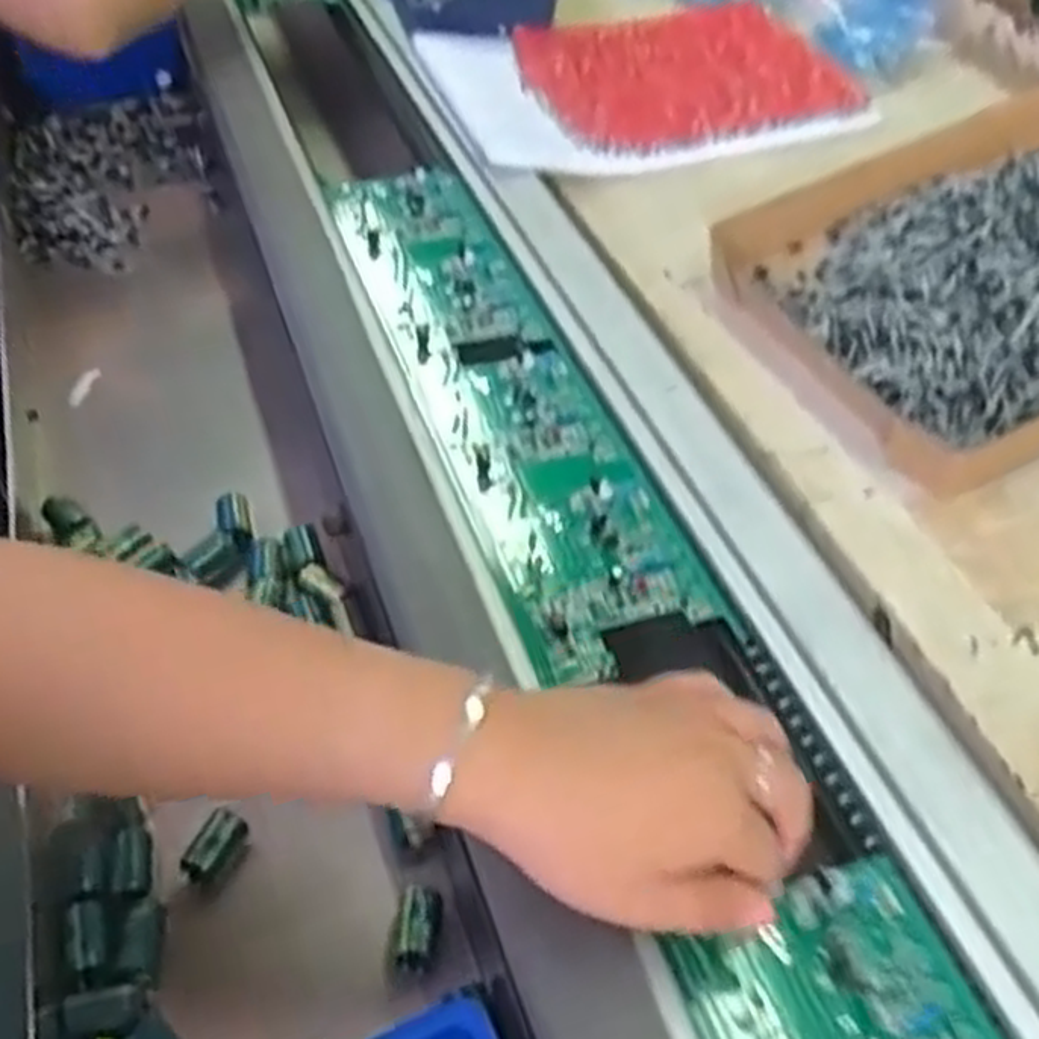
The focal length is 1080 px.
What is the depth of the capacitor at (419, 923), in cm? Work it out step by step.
Opposite edges: (427, 886), (404, 972)
Actual span ≈ 3.4 cm
Apparent span = √((427 - 404)² + (972 - 886)²) = 89 px
Depth = focal length · actual span / apparent span = 1080 · 3.4 / 89 = 41.3 cm
